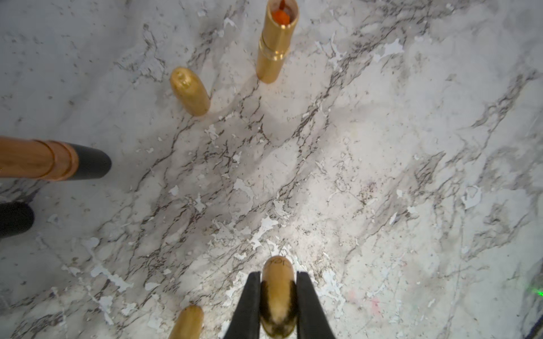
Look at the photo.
Q1. Can you estimate how wide the spare cap at pixel [190, 91] actually is? Answer in a sentence.
A1. The true width of the spare cap at pixel [190, 91] is 0.7 inches.

Q2. Where along the depth axis is the spare lipstick at pixel [276, 44], counting from the camera? Answer in a sentence.
A2. From where the picture was taken, the spare lipstick at pixel [276, 44] is about 4.1 inches away.

Q3. What does the spare cap at pixel [190, 91] measure lengthwise? Answer in a sentence.
A3. Measured end to end, the spare cap at pixel [190, 91] is approximately 1.4 inches.

Q4. Between the spare cap at pixel [190, 91] and the table at pixel [382, 176], which is nearer the lens? Answer in a sentence.
A4. When the table at pixel [382, 176] and the spare cap at pixel [190, 91] are compared by distance to the camera, the closer is the spare cap.

